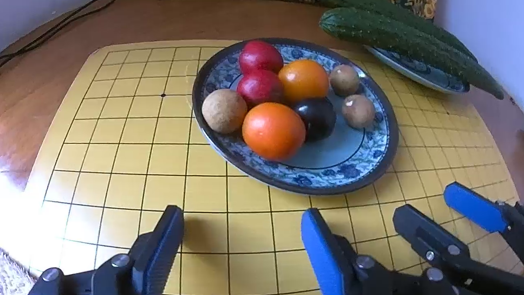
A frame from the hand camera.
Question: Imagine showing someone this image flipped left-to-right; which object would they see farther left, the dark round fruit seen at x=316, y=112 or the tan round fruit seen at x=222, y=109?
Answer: the dark round fruit

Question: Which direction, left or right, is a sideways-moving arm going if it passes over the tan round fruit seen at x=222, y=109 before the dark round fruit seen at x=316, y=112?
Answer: right

